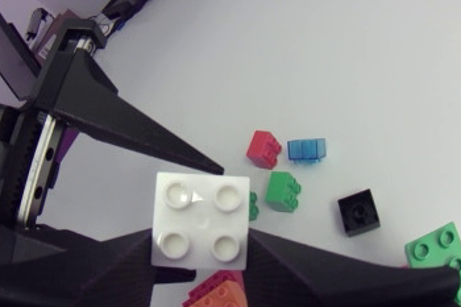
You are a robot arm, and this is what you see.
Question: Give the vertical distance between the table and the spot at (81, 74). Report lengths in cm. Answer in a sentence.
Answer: The spot at (81, 74) is 23.9 cm above the table.

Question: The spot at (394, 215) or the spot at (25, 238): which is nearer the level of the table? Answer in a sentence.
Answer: The one that's lower is the spot at (394, 215).

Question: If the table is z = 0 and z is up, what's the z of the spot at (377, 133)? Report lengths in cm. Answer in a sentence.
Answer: The spot at (377, 133) is 0.0 cm above the table.

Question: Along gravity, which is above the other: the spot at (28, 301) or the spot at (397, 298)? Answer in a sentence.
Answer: The one that's higher is the spot at (28, 301).

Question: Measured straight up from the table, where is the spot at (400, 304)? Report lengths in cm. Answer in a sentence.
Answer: Relative to the table, the height of the spot at (400, 304) is 21.7 cm.

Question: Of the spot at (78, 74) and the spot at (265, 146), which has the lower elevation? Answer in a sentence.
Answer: Of the spot at (78, 74) and the spot at (265, 146), the spot at (265, 146) is lower.

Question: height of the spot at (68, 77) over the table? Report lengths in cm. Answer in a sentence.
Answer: Measured up from the table, the spot at (68, 77) is at 24.2 cm.

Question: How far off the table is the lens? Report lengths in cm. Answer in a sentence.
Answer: The lens's height over the table is 27.2 cm.

